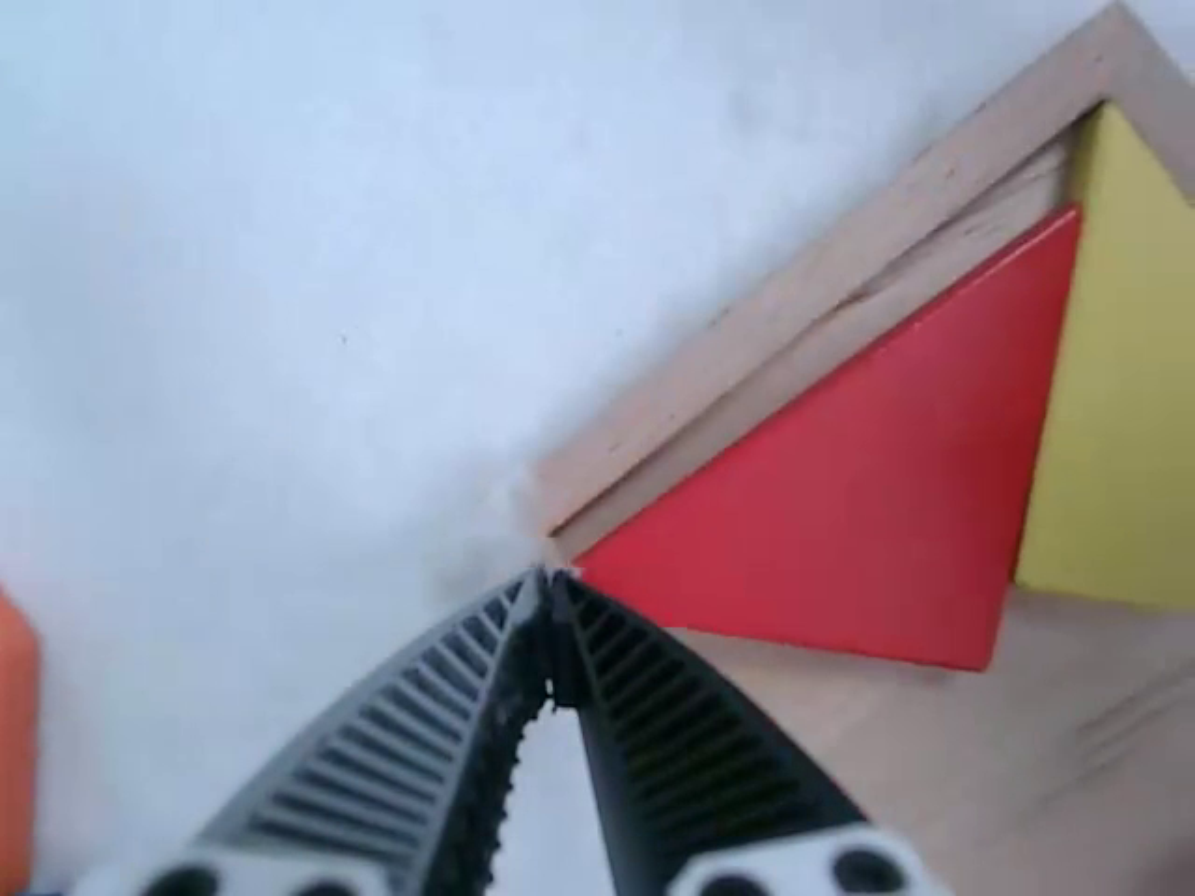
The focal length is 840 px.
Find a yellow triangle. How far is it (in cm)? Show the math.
Pixel: (1121, 374)
Opposite edges: (1104, 597), (1161, 162)
Span in pixels = √((1161 - 1104)² + (597 - 162)²) = 439 px
Physical span ≈ 6.4 cm
Depth = focal length × physical span / span in pixels = 840 × 6.4 / 439 = 12.2 cm
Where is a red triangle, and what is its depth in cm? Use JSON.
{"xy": [859, 523], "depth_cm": 12.9}
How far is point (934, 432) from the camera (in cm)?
12.7
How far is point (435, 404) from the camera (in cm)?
14.4
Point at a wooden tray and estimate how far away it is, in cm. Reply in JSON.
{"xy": [805, 299], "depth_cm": 13.0}
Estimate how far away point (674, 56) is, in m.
0.135
